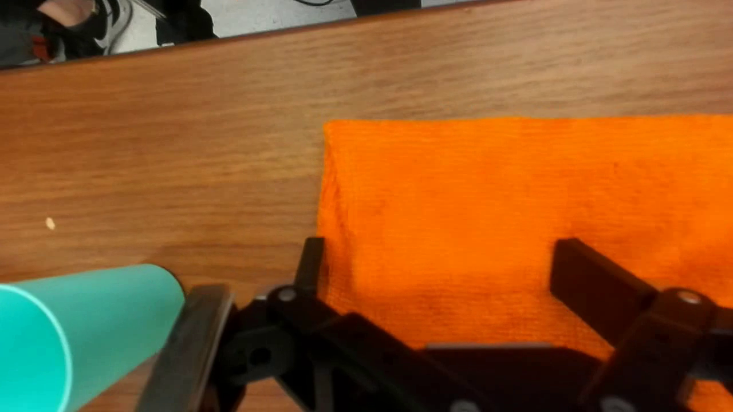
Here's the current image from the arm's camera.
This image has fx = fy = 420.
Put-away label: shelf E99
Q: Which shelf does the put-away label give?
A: Shelf E99
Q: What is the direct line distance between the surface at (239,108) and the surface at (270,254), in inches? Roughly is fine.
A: It comes to 3 inches.
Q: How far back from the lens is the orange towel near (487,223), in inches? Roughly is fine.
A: The orange towel near (487,223) sits about 7 inches away.
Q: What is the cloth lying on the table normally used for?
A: Wiping or drying things
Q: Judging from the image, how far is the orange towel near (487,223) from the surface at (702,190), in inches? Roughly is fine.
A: That's roughly 3 inches.
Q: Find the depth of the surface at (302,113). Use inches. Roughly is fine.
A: Maybe 7 inches.
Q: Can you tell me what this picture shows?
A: A black gripper is held over an orange cloth on a wooden table, with a teal cup-like object lying on its side at the left.
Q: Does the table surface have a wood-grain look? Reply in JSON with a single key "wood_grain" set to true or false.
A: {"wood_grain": true}
